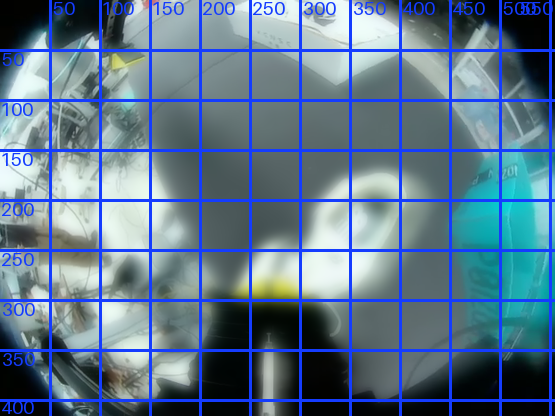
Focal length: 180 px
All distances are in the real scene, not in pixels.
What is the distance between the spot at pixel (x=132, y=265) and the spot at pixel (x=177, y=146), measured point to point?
88.2 centimetres
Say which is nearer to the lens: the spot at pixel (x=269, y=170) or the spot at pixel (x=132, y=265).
the spot at pixel (x=269, y=170)
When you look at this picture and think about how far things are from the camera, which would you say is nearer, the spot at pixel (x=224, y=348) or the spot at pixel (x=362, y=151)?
the spot at pixel (x=224, y=348)
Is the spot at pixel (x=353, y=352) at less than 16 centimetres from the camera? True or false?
false
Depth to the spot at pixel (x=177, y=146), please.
31.8 centimetres
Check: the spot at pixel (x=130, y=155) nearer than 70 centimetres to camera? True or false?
false
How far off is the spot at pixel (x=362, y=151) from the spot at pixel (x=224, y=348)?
31.2 centimetres
